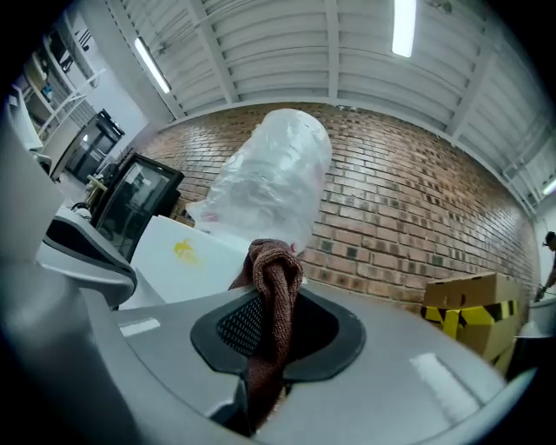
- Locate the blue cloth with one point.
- This photo doesn't show any blue cloth.
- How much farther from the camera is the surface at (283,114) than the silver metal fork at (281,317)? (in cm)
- I can't tell, because I don't see any silver metal fork.
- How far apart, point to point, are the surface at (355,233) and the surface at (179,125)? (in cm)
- 304 cm
